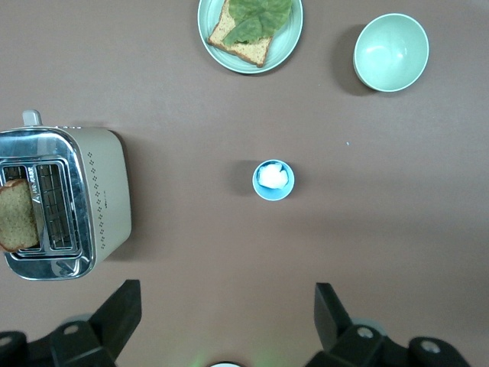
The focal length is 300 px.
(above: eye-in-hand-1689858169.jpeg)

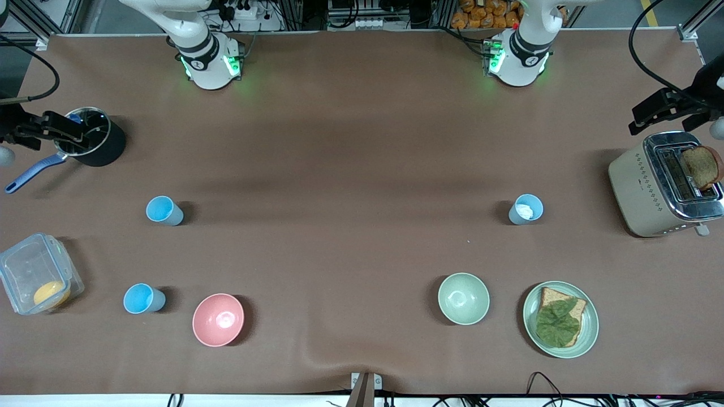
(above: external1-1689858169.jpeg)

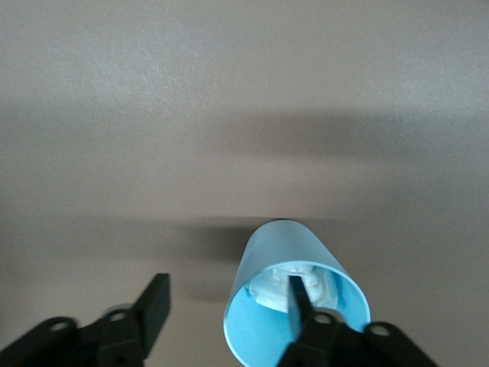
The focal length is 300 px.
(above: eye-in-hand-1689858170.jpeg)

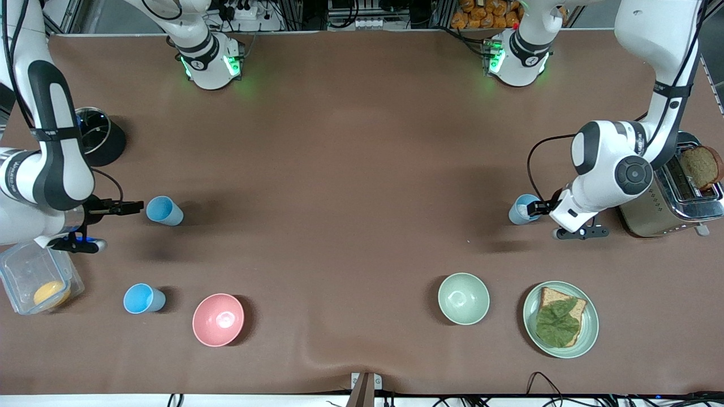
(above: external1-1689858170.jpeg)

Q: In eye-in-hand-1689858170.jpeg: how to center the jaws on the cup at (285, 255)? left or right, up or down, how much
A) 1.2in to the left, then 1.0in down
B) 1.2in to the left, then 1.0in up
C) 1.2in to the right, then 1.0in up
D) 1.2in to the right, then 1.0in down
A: C
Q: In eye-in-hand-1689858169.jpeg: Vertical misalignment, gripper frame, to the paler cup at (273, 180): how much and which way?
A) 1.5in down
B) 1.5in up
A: B
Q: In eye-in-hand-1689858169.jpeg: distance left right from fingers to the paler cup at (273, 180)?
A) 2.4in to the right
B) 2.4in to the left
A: A
